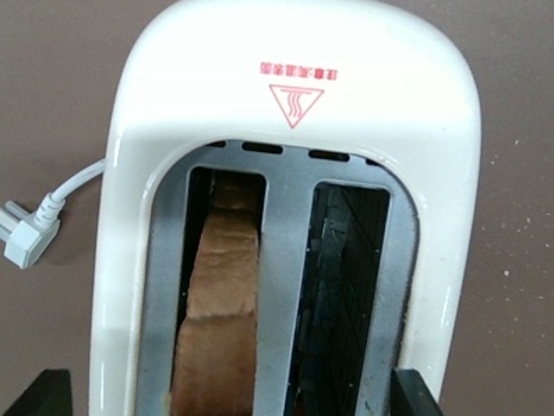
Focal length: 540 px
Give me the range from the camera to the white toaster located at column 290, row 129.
0.171 m
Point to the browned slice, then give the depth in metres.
column 214, row 353, 0.132 m
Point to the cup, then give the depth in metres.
cup not found
